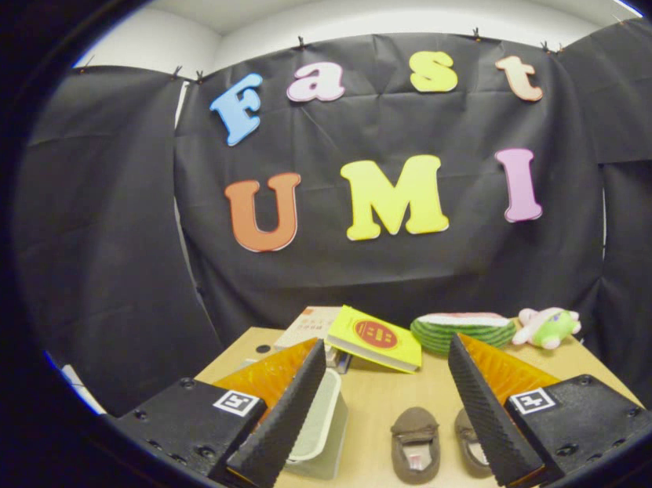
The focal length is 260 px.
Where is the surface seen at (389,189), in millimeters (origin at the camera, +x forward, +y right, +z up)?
(850, 214, 216)

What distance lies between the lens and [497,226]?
75.6 cm

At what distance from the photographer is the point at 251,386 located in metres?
0.092

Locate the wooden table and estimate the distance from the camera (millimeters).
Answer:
[379, 403], 488 millimeters

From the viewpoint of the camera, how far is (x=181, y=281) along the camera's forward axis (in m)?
1.018

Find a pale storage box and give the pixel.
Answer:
(323, 438)

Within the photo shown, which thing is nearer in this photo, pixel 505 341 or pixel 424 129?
pixel 505 341

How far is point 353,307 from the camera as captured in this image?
0.937 meters

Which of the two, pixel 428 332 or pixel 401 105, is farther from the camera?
pixel 401 105

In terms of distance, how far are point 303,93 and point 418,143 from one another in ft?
1.694

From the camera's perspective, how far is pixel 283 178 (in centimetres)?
94.5

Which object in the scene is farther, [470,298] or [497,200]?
[470,298]

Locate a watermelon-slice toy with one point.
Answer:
(465, 331)

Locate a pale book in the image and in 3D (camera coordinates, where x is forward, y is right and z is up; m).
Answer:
(306, 327), at (0.751, -0.070, -0.288)

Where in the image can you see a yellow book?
(373,339)

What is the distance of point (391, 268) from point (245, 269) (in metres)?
0.590

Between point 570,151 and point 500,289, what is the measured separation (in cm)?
72.1

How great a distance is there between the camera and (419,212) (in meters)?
0.833

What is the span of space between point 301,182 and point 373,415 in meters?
0.866

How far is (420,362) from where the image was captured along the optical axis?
22.96 inches

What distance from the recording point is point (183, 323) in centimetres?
99.2

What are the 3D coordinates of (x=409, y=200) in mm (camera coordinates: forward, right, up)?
(837, 280, 175)
